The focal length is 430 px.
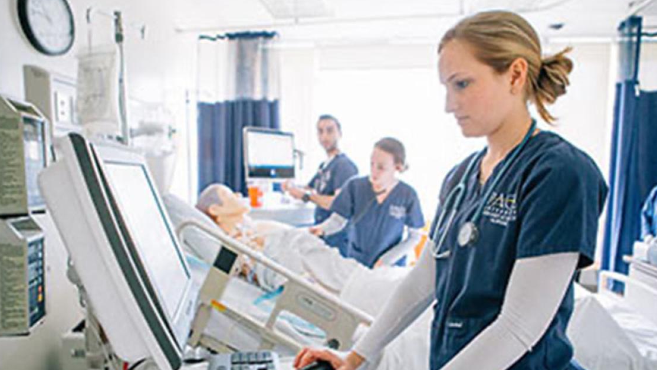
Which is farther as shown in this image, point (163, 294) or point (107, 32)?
point (107, 32)

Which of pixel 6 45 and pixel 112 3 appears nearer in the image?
pixel 6 45

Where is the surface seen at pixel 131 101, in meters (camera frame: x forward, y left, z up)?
(2.46, 1.14, 0.48)

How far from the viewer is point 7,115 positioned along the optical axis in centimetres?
76

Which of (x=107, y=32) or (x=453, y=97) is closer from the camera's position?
(x=453, y=97)

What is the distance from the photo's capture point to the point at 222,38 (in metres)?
4.12

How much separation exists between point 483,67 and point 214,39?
3.87 meters

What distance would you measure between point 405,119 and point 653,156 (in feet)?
7.09

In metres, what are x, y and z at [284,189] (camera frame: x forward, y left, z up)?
(3.62, 0.37, -0.04)

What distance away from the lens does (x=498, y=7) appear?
2.95 m

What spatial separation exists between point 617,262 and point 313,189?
255 centimetres

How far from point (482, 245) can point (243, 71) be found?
3704 millimetres

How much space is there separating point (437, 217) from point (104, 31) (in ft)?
6.68

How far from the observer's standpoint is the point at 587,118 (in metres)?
4.32

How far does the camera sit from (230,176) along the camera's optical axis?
4159mm

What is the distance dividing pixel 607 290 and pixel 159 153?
8.74 ft

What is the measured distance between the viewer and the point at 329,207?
291 cm

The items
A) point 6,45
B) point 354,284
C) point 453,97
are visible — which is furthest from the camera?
point 354,284

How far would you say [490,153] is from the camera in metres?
0.84

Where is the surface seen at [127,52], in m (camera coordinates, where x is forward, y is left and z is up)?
(2.52, 1.19, 0.79)

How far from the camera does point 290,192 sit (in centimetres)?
344

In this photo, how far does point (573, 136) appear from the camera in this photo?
14.3 ft

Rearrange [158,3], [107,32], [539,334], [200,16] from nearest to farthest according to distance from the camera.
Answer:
[539,334], [107,32], [158,3], [200,16]
